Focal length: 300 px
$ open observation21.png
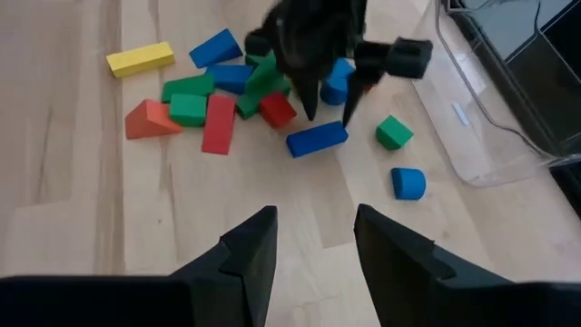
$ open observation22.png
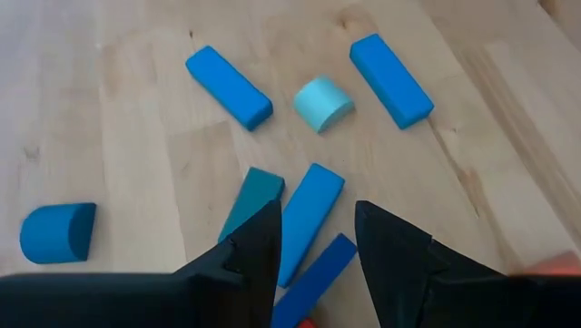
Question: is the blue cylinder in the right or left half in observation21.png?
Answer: right

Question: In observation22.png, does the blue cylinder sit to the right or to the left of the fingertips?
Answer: left

